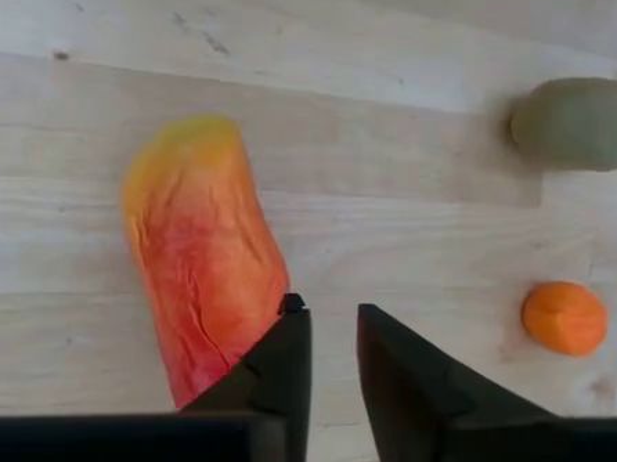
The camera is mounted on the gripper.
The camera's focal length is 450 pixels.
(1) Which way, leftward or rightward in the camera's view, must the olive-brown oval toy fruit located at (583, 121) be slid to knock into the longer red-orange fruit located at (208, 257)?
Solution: leftward
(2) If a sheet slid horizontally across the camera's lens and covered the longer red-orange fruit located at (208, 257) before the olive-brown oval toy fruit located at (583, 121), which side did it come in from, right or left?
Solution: left
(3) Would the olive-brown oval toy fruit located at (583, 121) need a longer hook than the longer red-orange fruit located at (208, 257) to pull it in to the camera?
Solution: yes
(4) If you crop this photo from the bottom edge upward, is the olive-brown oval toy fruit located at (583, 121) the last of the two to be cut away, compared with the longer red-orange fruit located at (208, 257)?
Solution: yes
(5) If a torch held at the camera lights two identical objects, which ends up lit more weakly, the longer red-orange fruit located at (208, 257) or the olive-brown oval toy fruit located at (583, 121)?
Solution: the olive-brown oval toy fruit
